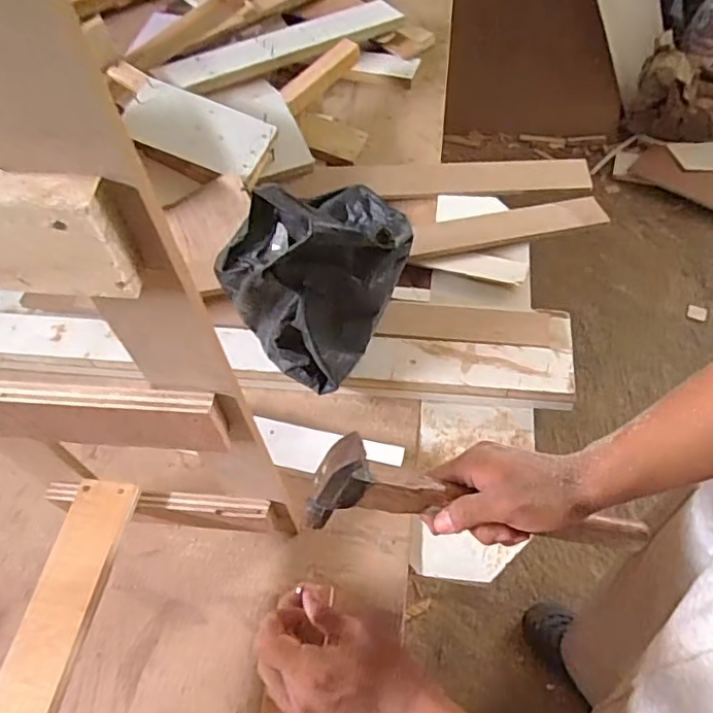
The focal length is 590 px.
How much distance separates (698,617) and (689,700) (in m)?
0.069

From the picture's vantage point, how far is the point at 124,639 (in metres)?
0.518

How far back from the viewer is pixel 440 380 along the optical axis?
23.95 inches

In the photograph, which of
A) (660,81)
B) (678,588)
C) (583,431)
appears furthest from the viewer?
(660,81)

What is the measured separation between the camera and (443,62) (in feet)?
3.186

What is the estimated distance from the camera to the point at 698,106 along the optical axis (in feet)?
6.306

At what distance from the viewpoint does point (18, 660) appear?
423 mm

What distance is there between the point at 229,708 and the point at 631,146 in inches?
80.05

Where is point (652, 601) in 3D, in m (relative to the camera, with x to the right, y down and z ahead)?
(0.421, 0.348, 0.818)

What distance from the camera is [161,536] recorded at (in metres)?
0.563

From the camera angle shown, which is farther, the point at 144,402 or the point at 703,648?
the point at 703,648

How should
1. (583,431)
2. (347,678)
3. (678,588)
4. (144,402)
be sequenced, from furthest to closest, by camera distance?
(583,431) > (678,588) > (347,678) > (144,402)

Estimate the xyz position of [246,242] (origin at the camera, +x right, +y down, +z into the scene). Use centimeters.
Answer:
(-9.4, -9.8, 51.5)

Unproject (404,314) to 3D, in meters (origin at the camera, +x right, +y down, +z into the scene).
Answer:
(0.054, -0.047, 0.664)

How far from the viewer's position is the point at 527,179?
0.814 m

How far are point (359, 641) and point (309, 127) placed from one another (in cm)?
68.9

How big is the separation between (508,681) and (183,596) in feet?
2.793

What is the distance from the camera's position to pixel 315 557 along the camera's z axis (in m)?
0.545

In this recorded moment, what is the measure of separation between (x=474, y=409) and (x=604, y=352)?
1038 millimetres

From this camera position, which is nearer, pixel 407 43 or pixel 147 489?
pixel 147 489

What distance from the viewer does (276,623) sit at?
1.453 feet

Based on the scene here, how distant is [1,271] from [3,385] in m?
0.142

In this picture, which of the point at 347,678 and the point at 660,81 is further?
the point at 660,81
